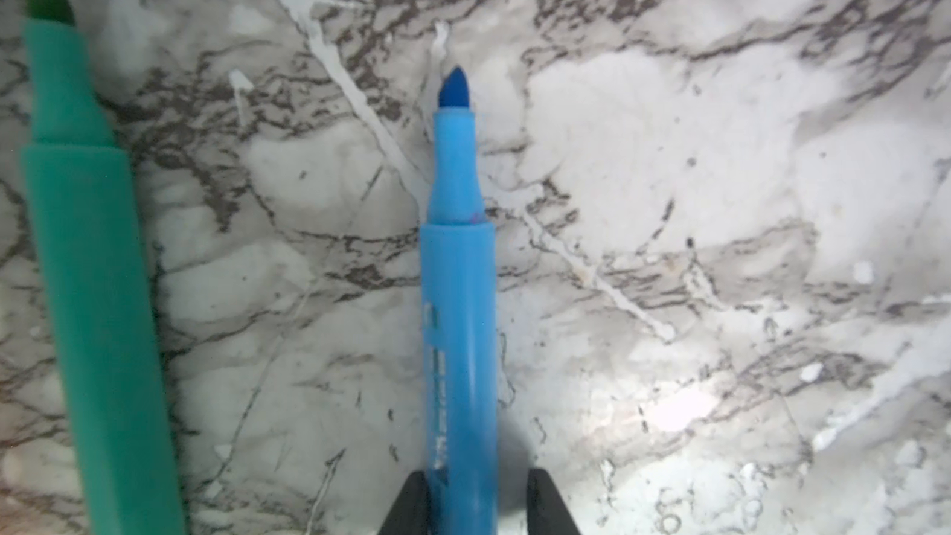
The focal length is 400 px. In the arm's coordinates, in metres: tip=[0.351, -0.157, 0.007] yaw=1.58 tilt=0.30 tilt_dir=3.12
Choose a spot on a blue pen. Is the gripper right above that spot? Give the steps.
Blue pen: at (459, 327)
Where the gripper would land: (473, 487)
Gap right in the picture ~ -0.002 m
Gap up in the picture ~ 0.040 m
Picture right, in the arm's axes = (cos(yaw), sin(yaw)) = (cos(1.58), sin(1.58)) = (-0.009, 1.000)
Picture up, in the arm's axes = (-sin(yaw), cos(yaw)) = (-1.000, -0.009)
Move = gap right * picture right + gap up * picture up = -0.002 * (-0.009, 1.000) + 0.040 * (-1.000, -0.009) = (-0.040, -0.002) m
Goal = tip + move = (0.351, -0.157) + (-0.040, -0.002) = (0.311, -0.159) m
Length of the move = sqrt((-0.040)**2 + (-0.002)**2) = 0.040 m
Lined up (within 0.02 m)? 0.040 >= 0.02, so no
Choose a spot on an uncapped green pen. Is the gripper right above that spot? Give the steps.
Uncapped green pen: at (93, 298)
Where the gripper would land: (473, 487)
Gap right in the picture ~ -0.071 m
Gap up in the picture ~ 0.046 m
Picture right, in the arm's axes = (cos(yaw), sin(yaw)) = (cos(1.58), sin(1.58)) = (-0.009, 1.000)
Picture up, in the arm's axes = (-sin(yaw), cos(yaw)) = (-1.000, -0.009)
Move = gap right * picture right + gap up * picture up = -0.071 * (-0.009, 1.000) + 0.046 * (-1.000, -0.009) = (-0.045, -0.071) m
Goal = tip + move = (0.351, -0.157) + (-0.045, -0.071) = (0.306, -0.228) m
Length of the move = sqrt((-0.045)**2 + (-0.071)**2) = 0.084 m
Lined up (within 0.02 m)? 0.084 >= 0.02, so no
